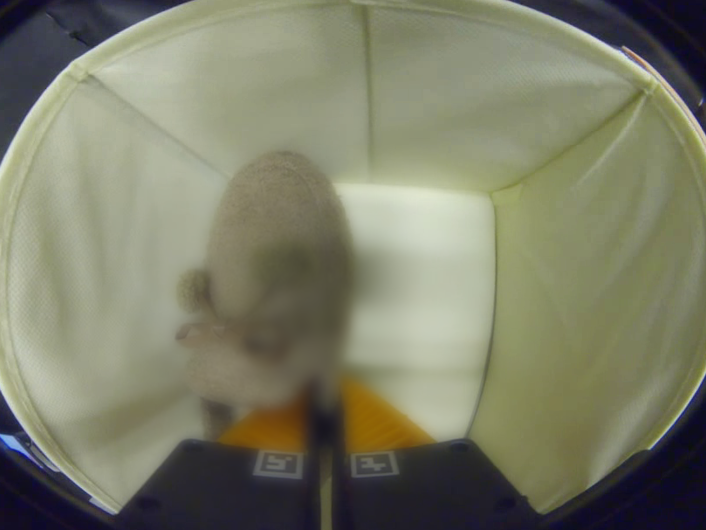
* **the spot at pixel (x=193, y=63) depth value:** 5.8 centimetres
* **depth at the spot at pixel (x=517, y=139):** 9.4 centimetres
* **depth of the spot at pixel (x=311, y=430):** 8.2 centimetres
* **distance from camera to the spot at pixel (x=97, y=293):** 7.5 centimetres
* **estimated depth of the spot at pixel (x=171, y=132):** 10.1 centimetres
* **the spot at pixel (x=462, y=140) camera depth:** 10.6 centimetres
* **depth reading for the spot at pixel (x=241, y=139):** 11.9 centimetres
